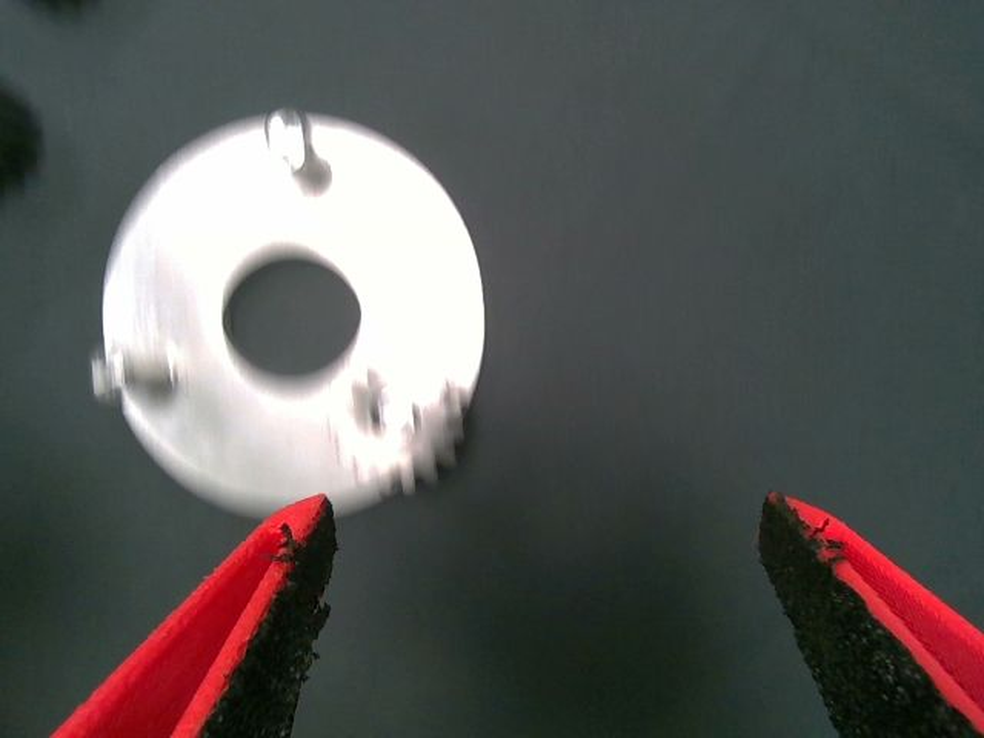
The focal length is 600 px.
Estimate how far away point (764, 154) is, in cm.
21.6
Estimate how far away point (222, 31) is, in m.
0.22
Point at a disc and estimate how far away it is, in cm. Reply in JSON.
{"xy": [291, 317], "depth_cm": 21.5}
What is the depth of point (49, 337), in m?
0.22
